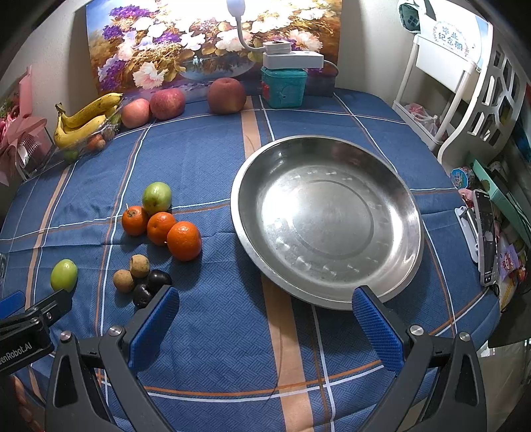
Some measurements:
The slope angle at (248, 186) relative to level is 53°.
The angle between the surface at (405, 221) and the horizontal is 57°.
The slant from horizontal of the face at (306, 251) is 1°.
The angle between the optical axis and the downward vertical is 33°.
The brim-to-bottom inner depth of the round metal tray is 0.030 m.
